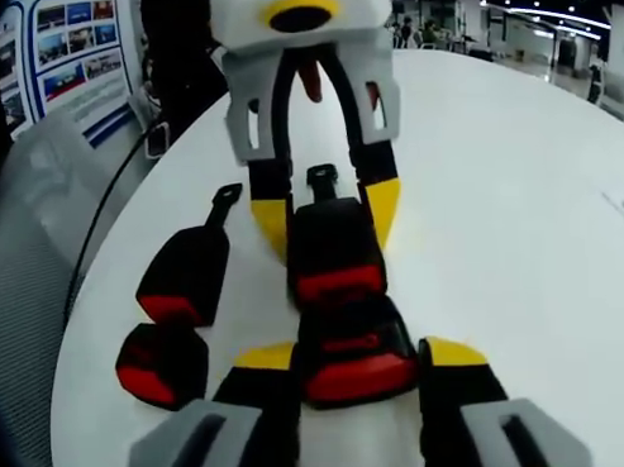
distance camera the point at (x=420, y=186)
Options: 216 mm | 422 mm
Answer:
216 mm
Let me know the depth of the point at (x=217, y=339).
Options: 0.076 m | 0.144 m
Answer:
0.144 m
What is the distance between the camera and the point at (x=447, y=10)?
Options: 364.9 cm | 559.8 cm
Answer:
364.9 cm
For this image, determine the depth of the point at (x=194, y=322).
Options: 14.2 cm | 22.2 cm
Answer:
14.2 cm
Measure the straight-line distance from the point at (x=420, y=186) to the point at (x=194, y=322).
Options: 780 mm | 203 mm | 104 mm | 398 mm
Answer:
203 mm
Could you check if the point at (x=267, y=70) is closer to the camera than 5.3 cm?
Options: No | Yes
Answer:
No
